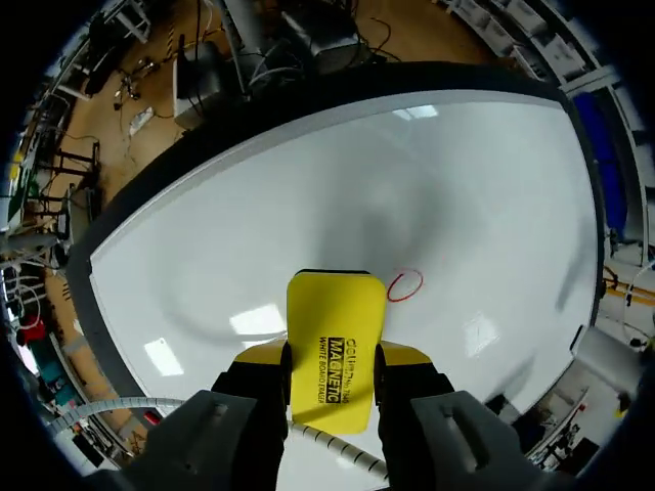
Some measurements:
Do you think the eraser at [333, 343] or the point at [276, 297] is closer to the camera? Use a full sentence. Checking the eraser at [333, 343] against the point at [276, 297], the one with less depth is the eraser at [333, 343].
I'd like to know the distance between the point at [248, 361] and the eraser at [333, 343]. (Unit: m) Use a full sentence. In the real scene, the point at [248, 361] and the eraser at [333, 343] are separated by 0.040 m, point to point.
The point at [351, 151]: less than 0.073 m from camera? Nope.
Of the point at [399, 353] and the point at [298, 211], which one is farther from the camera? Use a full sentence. Between the point at [298, 211] and the point at [399, 353], the object deeper in the scene is the point at [298, 211].
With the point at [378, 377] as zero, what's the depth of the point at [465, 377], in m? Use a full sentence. The camera's distance to the point at [465, 377] is greater than its distance to the point at [378, 377] by 0.102 m.
